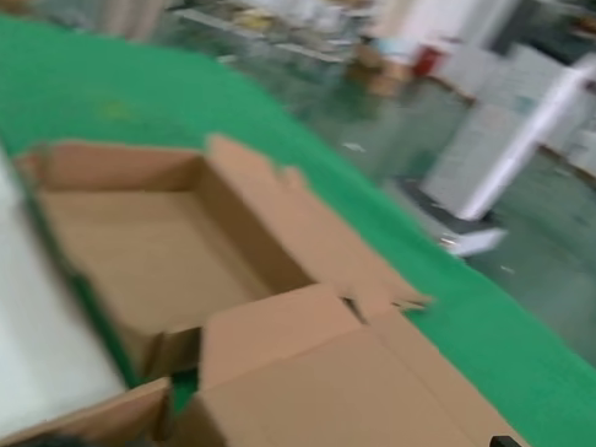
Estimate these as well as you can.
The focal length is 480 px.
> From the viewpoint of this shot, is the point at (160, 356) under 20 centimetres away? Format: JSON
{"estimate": false}
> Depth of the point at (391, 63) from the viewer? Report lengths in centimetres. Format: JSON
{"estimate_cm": 548.8}
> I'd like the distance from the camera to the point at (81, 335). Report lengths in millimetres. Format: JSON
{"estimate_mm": 358}
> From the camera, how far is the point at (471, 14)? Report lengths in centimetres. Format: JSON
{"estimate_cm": 689.2}
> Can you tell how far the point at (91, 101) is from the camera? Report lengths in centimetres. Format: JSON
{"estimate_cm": 67.1}
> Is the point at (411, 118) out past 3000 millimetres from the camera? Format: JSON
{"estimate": true}
